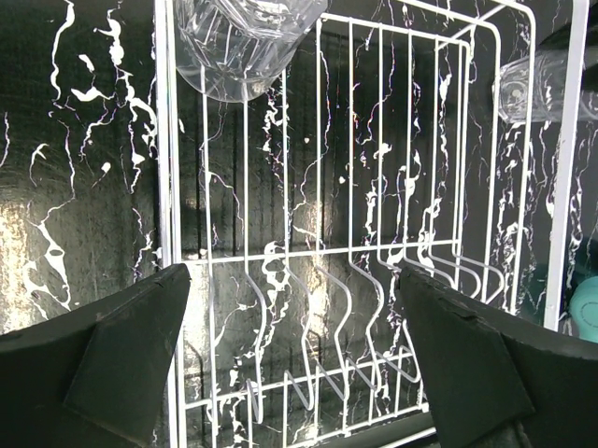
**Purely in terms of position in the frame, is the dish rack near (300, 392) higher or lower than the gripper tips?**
lower

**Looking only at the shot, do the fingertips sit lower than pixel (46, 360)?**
no

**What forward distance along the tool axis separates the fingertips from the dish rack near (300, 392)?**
1.7 cm

